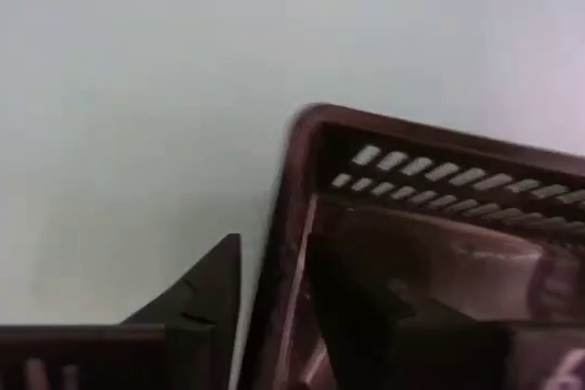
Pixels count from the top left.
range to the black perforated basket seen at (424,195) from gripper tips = 5 centimetres.
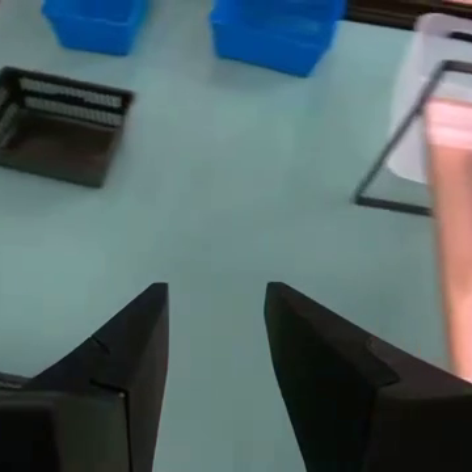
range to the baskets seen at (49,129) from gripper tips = 45 centimetres.
